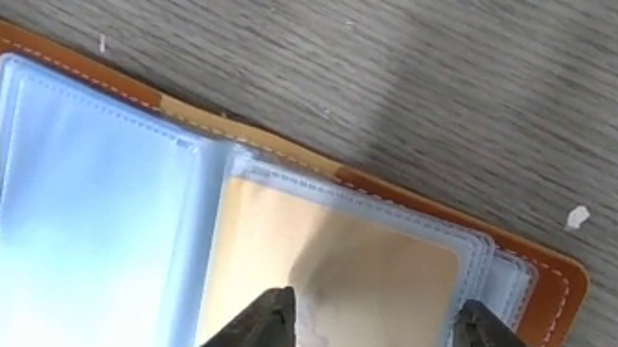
> Determine how far the end effector tips are from the card holder at (87, 248). Measure in cm.
It's 7.4 cm.
